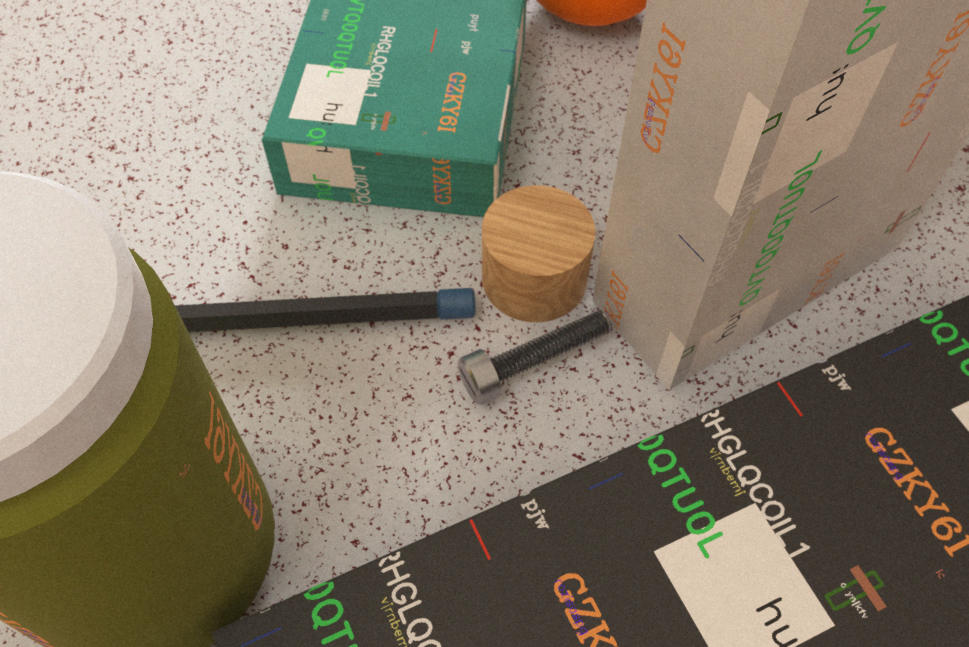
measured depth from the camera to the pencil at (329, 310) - 28.8 cm
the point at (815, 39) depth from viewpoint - 17.4 cm
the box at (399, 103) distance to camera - 30.7 cm
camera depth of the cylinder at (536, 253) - 27.9 cm
